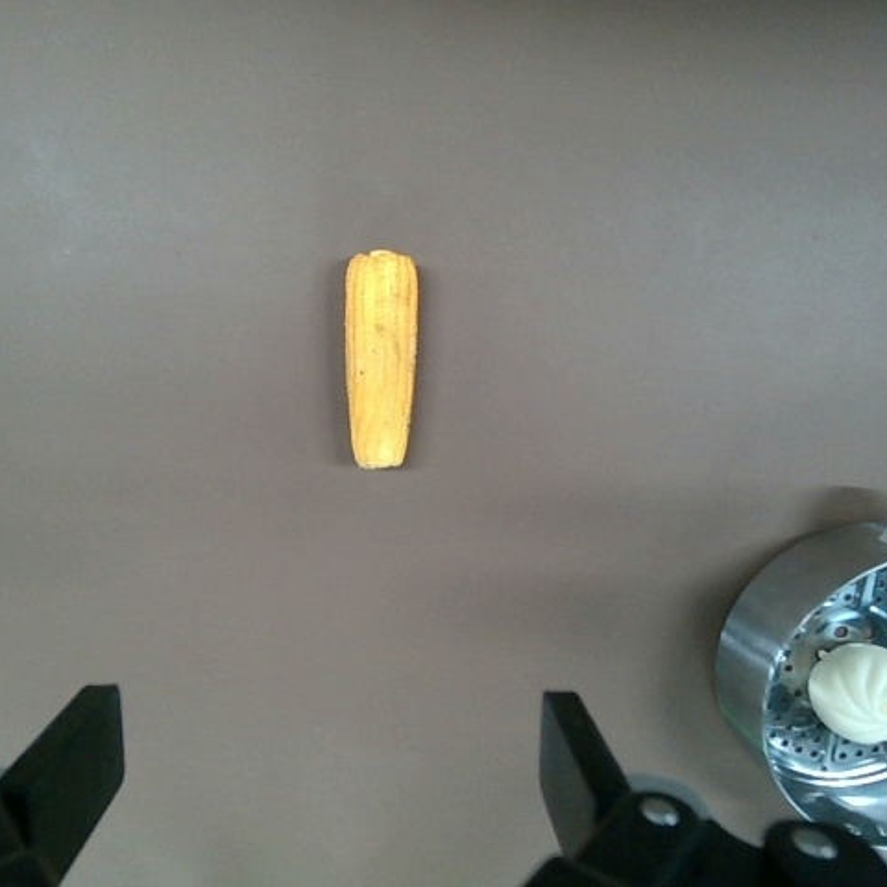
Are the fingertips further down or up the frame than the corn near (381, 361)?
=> down
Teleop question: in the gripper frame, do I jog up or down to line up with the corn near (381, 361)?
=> up
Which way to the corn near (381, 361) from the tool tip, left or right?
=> right
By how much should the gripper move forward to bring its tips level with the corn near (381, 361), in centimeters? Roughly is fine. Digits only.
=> 35
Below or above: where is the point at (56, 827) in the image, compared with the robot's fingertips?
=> below
